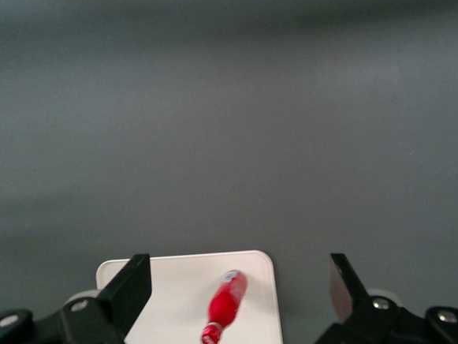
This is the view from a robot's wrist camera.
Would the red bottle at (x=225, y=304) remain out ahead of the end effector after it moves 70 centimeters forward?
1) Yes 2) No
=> 2)
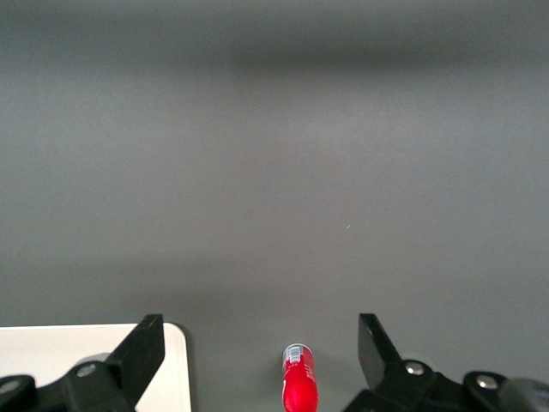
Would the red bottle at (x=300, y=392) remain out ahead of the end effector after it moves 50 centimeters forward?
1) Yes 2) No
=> 2)
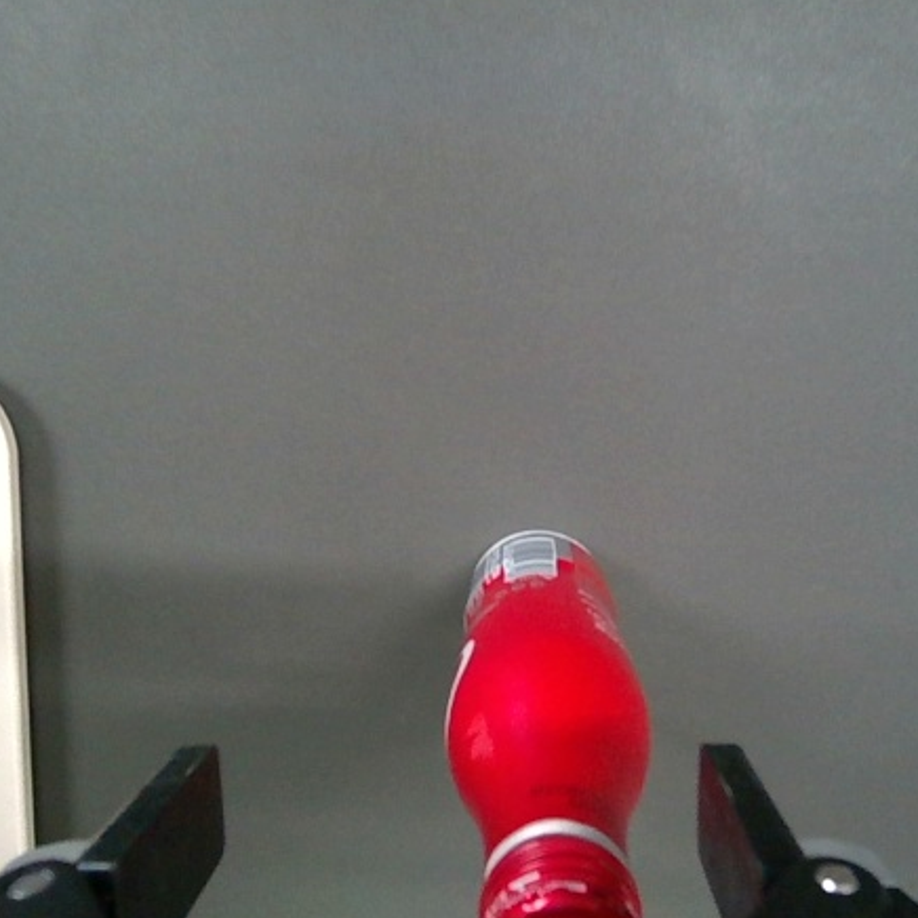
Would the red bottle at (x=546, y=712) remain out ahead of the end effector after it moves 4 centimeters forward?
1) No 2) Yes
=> 1)
